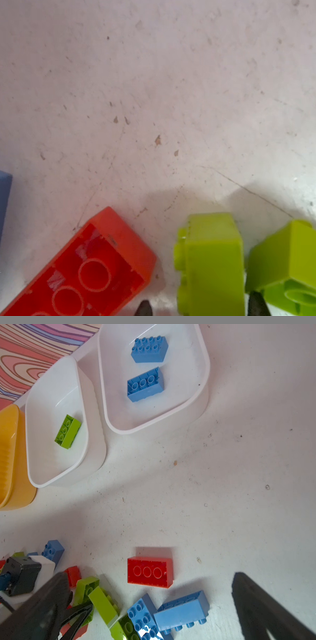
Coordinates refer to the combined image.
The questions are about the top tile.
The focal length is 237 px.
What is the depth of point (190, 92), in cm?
10.1
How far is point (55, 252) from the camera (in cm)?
11.5
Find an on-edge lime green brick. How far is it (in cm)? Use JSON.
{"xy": [214, 260], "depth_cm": 7.6}
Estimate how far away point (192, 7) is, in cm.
9.6
